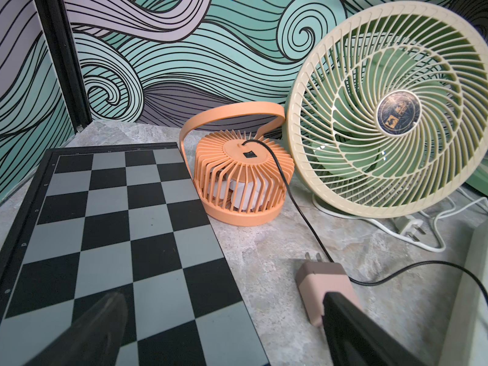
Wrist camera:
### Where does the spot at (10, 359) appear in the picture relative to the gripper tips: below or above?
Below

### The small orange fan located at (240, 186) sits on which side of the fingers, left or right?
Right

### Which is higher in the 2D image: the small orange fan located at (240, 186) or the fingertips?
The small orange fan located at (240, 186)

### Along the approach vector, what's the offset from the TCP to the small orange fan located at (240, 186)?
~5.4 in

